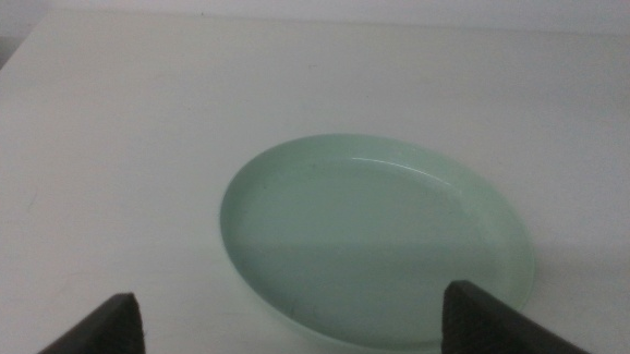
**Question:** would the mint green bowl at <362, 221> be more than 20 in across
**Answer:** nope

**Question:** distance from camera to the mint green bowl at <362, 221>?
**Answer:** 316 mm

